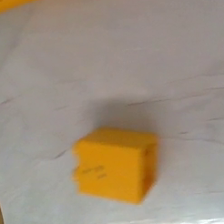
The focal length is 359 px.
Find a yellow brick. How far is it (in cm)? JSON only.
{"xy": [114, 164], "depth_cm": 19.4}
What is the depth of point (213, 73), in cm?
19.9
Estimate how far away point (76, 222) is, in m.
0.25
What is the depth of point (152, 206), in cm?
22.3
